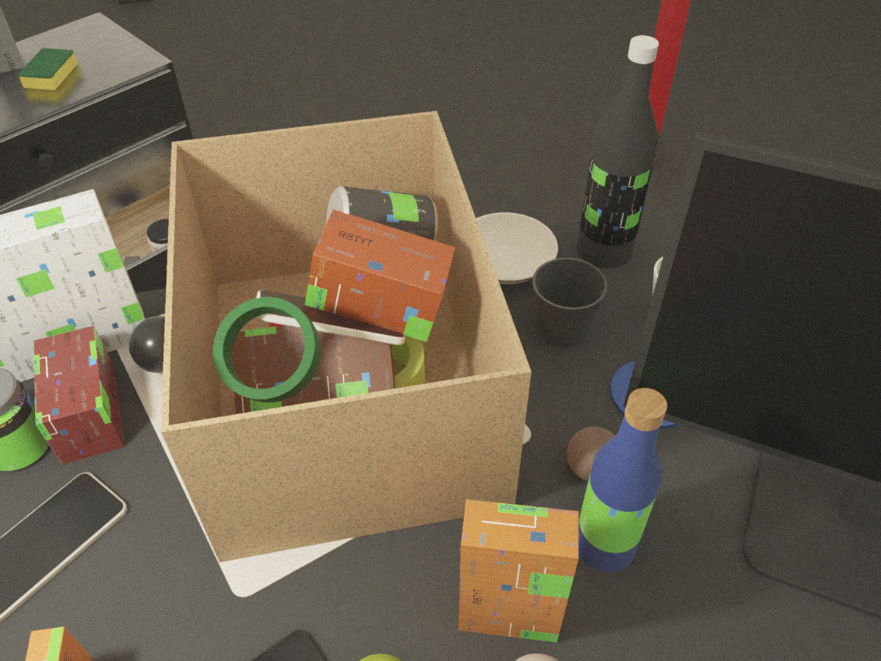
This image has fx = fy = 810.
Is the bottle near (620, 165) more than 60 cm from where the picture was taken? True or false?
True

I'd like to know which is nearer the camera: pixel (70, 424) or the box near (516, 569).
box near (516, 569)

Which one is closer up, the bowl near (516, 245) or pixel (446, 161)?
pixel (446, 161)

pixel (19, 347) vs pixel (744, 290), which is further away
pixel (19, 347)

